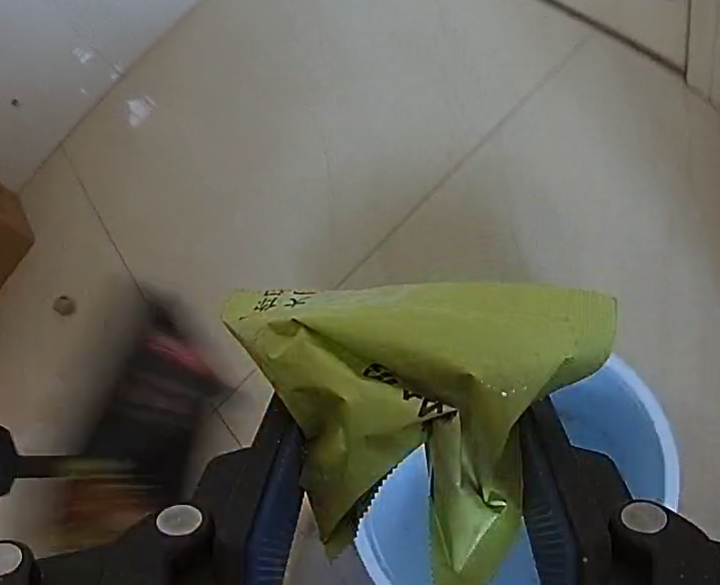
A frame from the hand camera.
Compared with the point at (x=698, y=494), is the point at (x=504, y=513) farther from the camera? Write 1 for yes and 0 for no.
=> 0
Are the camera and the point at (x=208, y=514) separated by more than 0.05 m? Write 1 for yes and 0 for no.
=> 1
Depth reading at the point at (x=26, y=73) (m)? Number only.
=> 1.112
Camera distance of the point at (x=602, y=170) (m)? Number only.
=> 0.779
